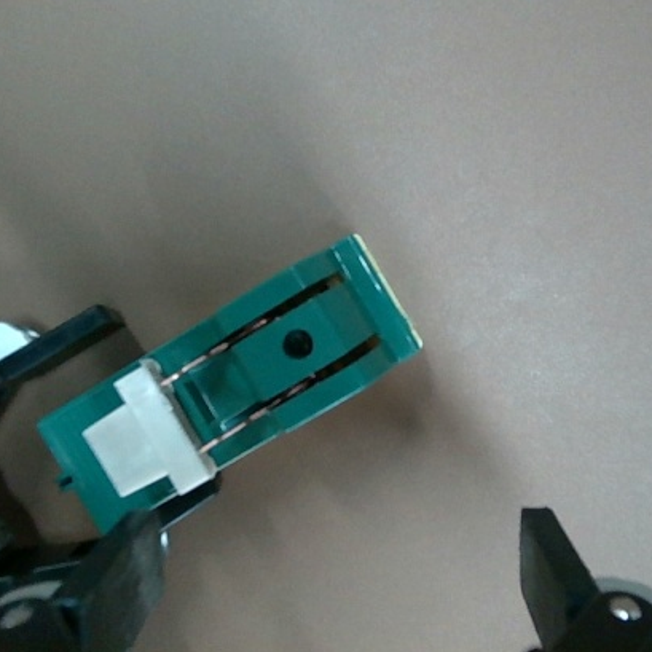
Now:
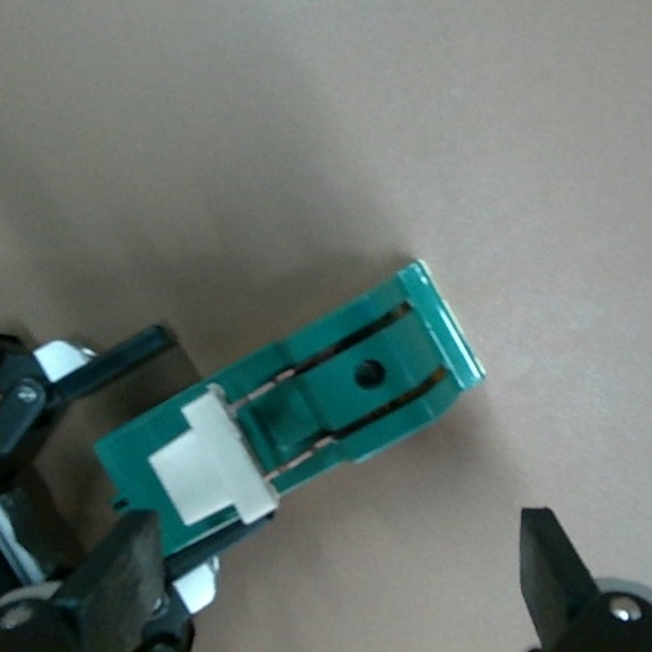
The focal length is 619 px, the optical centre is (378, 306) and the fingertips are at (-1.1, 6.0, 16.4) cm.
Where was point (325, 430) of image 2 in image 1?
[260, 401]
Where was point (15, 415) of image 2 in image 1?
out of view
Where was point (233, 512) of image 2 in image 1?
[168, 484]
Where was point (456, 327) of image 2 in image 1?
[392, 299]
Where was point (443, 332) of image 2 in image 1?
[379, 303]
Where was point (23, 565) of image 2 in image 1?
out of view
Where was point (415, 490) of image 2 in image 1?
[362, 462]
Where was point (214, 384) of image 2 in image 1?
[149, 360]
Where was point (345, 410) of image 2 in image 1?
[276, 380]
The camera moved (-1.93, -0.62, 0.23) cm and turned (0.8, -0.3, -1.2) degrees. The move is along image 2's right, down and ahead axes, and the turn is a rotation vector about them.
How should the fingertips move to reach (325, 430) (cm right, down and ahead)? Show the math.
Same point in image 1: (260, 401)
Lens distortion: small
With the camera's turn undone = (260, 401) rotated by (-0.8, 0.3, 1.2) degrees = (261, 407)
Parallax in x = 261 - 325 = -64 px
Pixels from centre = 261 - 378 = -117 px
Depth = (focal length × move right - pixels from centre × move ahead) / parallax = (619 × (-1.93) - (-117) × 0.23) / (-64) = (-1194.67 - (-26.91)) / (-64) = -1167.76 / (-64) = 18.2 cm
Right of the camera = (x - centre x) × depth / focal length = (325 - 378) × 18.2 / 619 = -1.6 cm
Down from the camera = (y - centre y) × depth / focal length = (430 - 306) × 18.2 / 619 = 3.6 cm
Offset = (right, down, depth) - fingertips = (-1.6, 3.6, 18.2) - (-1.1, 6.0, 16.4) = (-0.5, -2.4, 1.8) cm
If I closed now, would that point be between the fingertips? no
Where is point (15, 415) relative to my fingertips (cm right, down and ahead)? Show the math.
Same point in image 1: out of view, so can't triangulate
Depth by eye ≈ 18.9 cm
Right of the camera = (x - centre x) × depth / focal length = (15 - 378) × 18.9 / 619 = -11.1 cm
Down from the camera = (y - centre y) × depth / focal length = (415 - 306) × 18.9 / 619 = 3.3 cm
Offset = (right, down, depth) - fingertips = (-11.1, 3.3, 18.9) - (-1.1, 6.0, 16.4) = (-10.0, -2.7, 2.5) cm
If I closed now, would that point be between the fingertips? no
